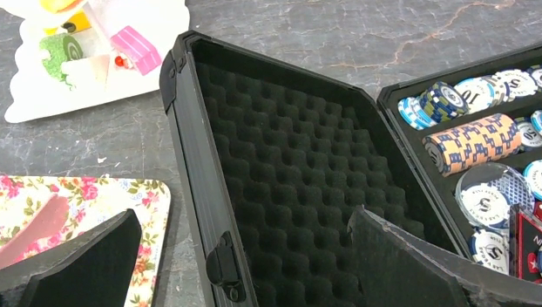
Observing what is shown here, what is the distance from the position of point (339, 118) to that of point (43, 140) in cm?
36.0

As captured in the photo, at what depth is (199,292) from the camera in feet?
1.133

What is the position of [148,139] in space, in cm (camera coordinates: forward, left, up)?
(44.0, 14.5, 1.6)

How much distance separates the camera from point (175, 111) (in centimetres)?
24.2

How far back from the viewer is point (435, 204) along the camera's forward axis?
1.039 ft

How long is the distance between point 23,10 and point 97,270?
0.360 metres

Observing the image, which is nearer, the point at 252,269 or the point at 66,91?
the point at 252,269

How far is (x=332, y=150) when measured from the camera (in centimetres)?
32.2

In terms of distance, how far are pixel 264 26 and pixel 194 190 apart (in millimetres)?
369

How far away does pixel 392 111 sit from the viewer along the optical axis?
373mm

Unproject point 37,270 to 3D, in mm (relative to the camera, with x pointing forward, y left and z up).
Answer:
(80, 53, -26)

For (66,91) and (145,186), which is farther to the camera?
(66,91)

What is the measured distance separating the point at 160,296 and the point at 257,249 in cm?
18.9

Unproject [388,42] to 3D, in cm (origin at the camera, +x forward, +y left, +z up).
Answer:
(49.0, -14.6, 13.9)

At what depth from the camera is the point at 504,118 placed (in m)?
0.335

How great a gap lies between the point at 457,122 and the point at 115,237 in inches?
13.06

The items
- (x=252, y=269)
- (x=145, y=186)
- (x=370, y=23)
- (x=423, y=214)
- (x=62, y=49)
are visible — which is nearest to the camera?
(x=252, y=269)

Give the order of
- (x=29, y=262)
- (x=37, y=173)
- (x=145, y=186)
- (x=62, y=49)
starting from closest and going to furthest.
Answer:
(x=29, y=262) < (x=145, y=186) < (x=37, y=173) < (x=62, y=49)

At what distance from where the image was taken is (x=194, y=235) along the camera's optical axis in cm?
20.3

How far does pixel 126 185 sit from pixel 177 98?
0.648 ft

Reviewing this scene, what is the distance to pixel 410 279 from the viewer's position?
9.9 centimetres

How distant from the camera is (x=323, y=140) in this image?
31.7 cm

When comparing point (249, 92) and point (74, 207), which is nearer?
point (249, 92)
